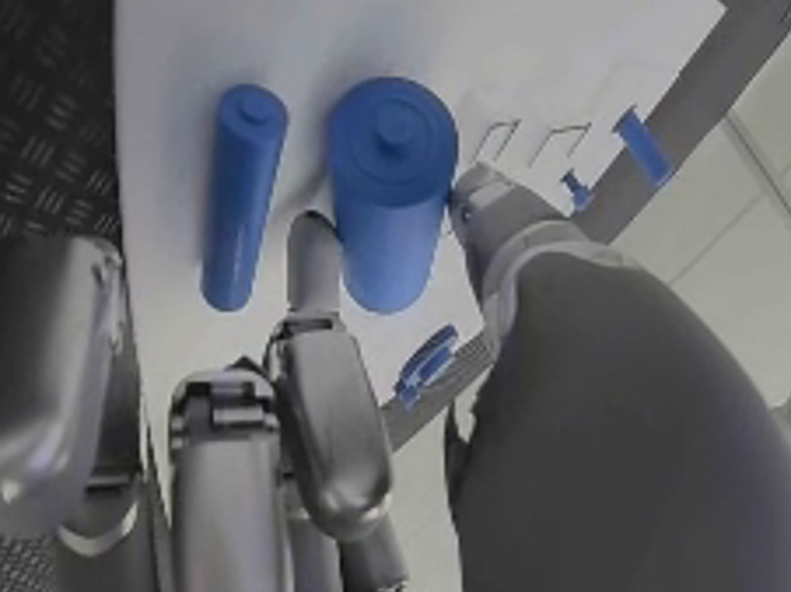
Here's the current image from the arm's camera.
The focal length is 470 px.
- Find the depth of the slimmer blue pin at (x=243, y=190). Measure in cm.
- 8.9 centimetres
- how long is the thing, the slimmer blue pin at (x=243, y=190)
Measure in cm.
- 4.7 centimetres
